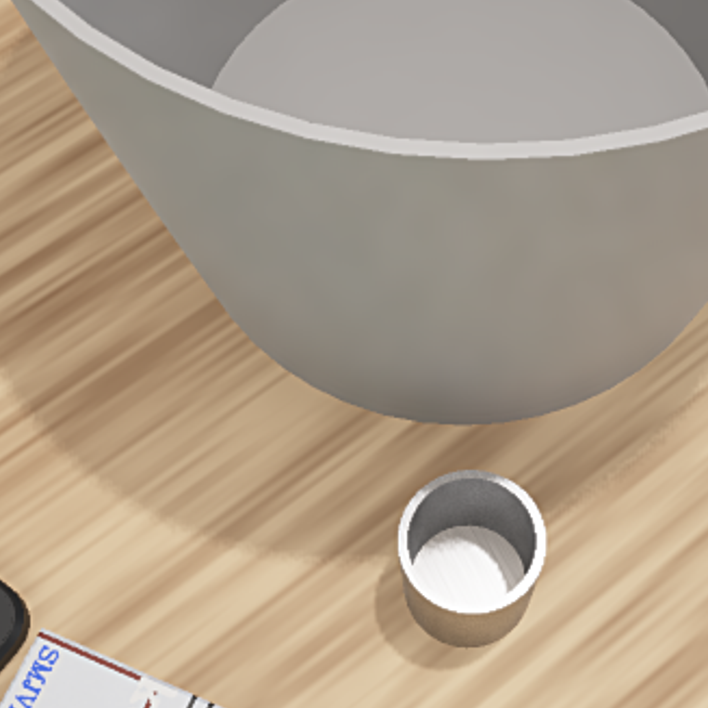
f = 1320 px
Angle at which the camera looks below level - 66 deg
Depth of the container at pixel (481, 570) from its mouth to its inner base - 3.3 cm
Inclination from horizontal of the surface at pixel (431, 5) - 0 deg
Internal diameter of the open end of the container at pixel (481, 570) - 2.7 cm
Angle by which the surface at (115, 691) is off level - 0 deg
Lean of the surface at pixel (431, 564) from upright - 90 deg
